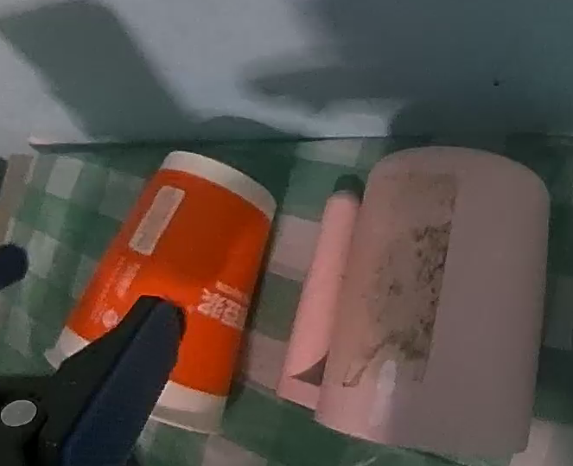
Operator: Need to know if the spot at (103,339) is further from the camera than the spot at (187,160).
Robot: no
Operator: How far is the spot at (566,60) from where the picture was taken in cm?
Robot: 15.2 cm
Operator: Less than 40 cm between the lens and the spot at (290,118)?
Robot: yes
